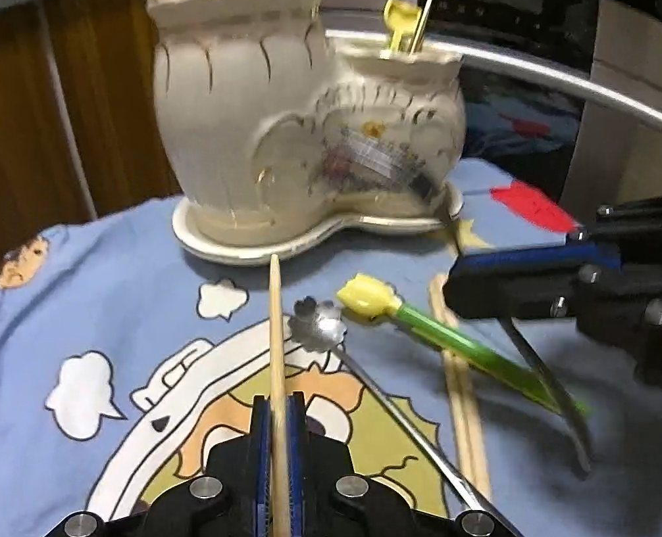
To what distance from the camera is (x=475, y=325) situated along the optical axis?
0.653ft

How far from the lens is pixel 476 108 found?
466 mm

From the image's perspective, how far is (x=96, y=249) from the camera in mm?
225

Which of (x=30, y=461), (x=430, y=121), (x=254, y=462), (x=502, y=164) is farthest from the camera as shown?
(x=502, y=164)

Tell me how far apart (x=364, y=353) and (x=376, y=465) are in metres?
0.056

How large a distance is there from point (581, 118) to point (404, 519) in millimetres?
443

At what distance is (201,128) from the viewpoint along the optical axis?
16.3cm

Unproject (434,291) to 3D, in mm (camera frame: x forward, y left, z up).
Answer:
(216, -57, -12)

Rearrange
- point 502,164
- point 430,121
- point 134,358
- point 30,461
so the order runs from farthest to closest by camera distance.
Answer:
point 502,164
point 430,121
point 134,358
point 30,461

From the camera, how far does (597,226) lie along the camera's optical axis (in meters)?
0.127

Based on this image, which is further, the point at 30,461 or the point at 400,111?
the point at 400,111

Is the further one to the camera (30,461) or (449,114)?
(449,114)

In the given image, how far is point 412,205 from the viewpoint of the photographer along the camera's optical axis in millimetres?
229

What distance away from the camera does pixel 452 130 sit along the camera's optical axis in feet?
0.665

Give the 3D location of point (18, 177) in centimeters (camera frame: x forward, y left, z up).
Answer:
(59.2, 58.4, 19.3)

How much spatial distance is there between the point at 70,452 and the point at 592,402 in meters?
0.238

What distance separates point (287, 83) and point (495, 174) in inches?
10.07

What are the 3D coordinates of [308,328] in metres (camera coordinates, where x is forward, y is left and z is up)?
(0.193, 0.011, -0.029)

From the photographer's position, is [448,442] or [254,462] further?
[448,442]

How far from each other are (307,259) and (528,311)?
149 millimetres

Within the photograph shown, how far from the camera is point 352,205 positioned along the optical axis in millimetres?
232

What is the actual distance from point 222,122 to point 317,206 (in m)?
0.073

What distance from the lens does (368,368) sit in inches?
7.00
